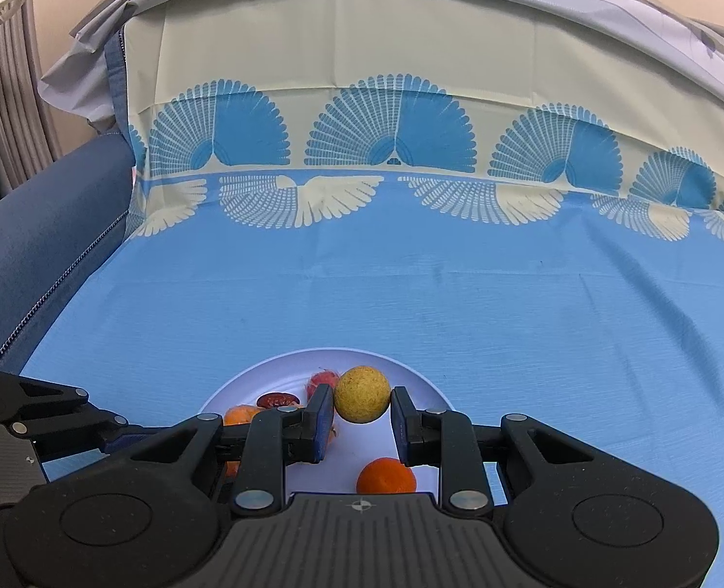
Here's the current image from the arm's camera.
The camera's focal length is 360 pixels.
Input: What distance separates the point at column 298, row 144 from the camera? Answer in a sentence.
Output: I'd say 56.1 centimetres.
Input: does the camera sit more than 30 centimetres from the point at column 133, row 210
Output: Yes.
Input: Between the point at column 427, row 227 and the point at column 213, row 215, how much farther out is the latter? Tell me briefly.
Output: Approximately 7.5 centimetres.
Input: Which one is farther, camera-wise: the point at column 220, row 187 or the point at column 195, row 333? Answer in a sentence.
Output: The point at column 220, row 187 is deeper.
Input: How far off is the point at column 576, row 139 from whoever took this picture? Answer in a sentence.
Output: The camera is 52.0 centimetres from the point at column 576, row 139.
